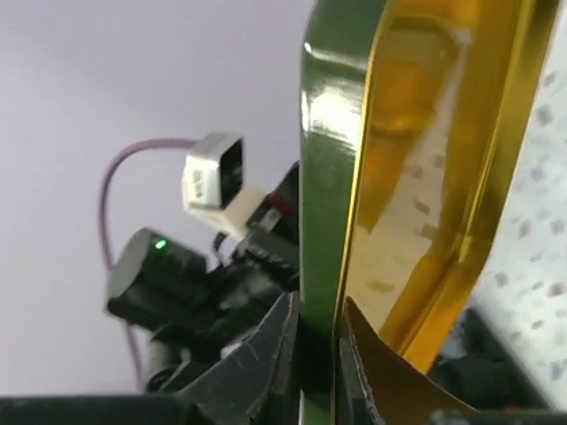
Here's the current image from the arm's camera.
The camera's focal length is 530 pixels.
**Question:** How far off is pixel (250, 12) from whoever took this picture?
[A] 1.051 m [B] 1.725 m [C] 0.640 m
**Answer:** [C]

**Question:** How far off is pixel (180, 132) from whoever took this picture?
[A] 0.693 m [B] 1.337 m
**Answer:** [A]

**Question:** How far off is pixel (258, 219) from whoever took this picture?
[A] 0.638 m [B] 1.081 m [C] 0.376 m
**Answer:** [C]

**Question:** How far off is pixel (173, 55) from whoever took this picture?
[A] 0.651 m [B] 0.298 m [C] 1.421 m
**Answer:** [A]

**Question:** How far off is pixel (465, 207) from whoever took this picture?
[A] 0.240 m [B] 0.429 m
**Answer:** [A]

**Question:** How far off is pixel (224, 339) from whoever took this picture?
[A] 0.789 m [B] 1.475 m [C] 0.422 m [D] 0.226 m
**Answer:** [C]

